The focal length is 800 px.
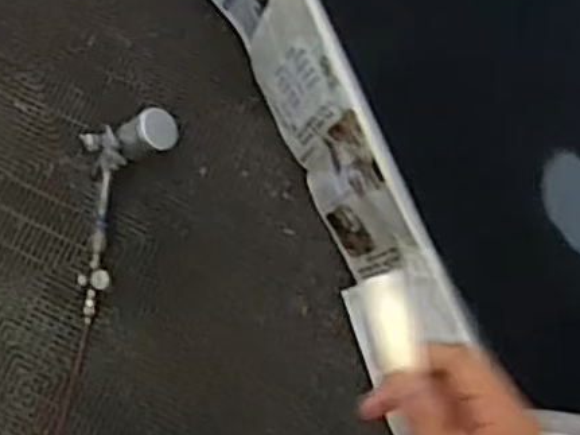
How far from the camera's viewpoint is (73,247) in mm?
1501

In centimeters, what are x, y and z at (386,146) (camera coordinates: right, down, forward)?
(13.7, -11.0, 129.4)

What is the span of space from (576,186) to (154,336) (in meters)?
0.90

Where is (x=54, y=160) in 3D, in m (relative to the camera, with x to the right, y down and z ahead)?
(-0.473, -0.113, 1.552)

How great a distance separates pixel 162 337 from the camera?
1.54 meters

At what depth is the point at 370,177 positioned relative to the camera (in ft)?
4.42

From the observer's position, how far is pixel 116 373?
150.8 centimetres

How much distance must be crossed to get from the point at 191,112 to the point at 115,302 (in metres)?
0.42

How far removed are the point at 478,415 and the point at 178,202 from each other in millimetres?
1183

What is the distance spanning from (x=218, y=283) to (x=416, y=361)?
1.12 m

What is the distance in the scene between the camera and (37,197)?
1.53 meters

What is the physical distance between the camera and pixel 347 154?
1.40 metres

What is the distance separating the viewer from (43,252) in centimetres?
150.3

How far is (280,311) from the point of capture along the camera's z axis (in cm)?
158.2

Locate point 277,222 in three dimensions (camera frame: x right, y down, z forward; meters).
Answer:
(-0.034, 0.011, 1.640)

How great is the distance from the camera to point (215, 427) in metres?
1.52

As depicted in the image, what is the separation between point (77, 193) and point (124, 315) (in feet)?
0.84
